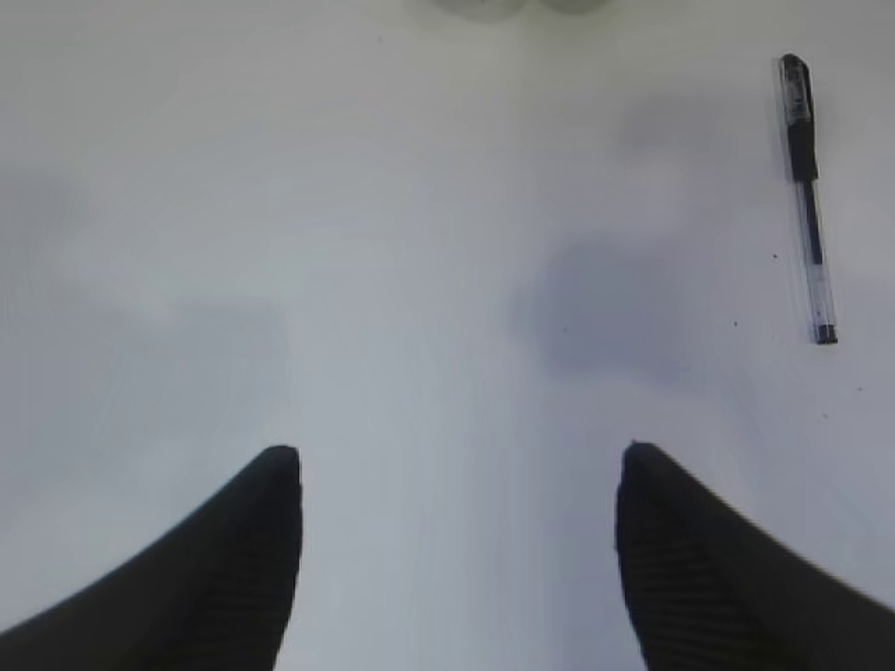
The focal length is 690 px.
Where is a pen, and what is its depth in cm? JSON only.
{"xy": [808, 196], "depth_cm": 34.9}
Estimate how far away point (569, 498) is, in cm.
31.9
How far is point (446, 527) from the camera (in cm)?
31.6
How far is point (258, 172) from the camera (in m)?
0.35
